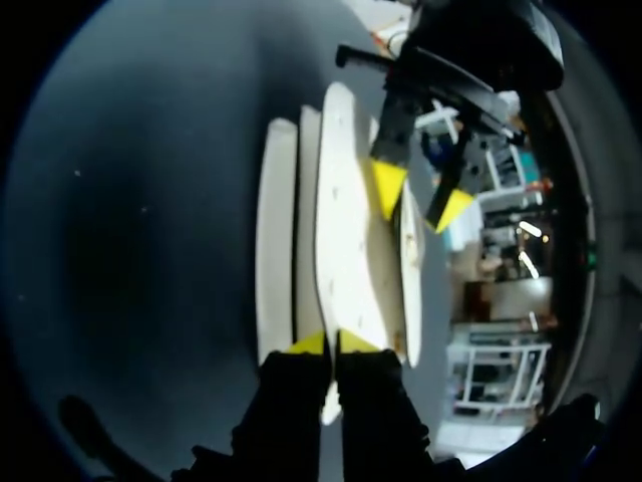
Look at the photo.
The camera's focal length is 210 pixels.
The distance from the camera to the spot at column 446, row 410 is 2.29m.
The distance from the camera to the spot at column 476, row 369 is 2.48m.
The distance from the camera to the spot at column 454, row 246 is 1.52m.
The distance from the camera to the spot at column 486, row 245 is 2.94m.
The distance from the camera to the spot at column 184, row 371 is 0.08m.
The distance from the camera to the spot at column 372, row 92 is 0.30m.
From the lens, the spot at column 460, row 301 is about 3.20m away.
